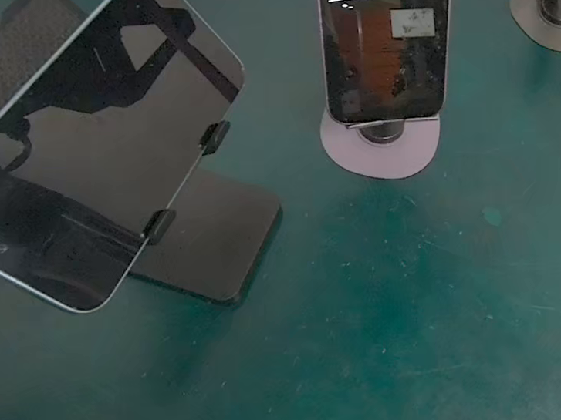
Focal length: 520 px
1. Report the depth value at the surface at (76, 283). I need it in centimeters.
About 25.2cm.
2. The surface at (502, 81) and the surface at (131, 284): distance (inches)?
About 11.2in.
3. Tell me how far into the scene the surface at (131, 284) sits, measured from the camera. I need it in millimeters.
Depth: 334mm.
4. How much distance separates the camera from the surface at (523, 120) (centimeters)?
The surface at (523, 120) sits about 35.5cm away.
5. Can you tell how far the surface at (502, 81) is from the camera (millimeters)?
Around 375mm.
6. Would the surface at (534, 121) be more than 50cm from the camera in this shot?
no
